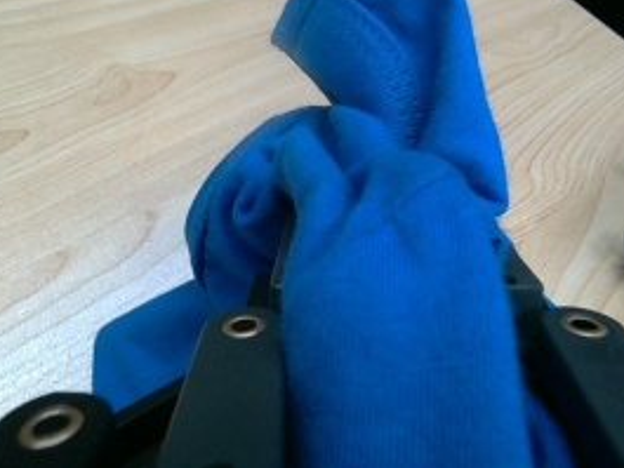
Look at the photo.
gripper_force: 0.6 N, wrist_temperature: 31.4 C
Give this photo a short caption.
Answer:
Gripper holding bunched blue fabric over wood-grain table
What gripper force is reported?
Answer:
0.6 N
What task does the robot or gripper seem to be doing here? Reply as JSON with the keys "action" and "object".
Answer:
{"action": "gripping", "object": "blue fabric"}
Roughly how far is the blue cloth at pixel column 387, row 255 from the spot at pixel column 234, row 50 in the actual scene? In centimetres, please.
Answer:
20.5
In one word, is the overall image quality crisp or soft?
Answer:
Soft
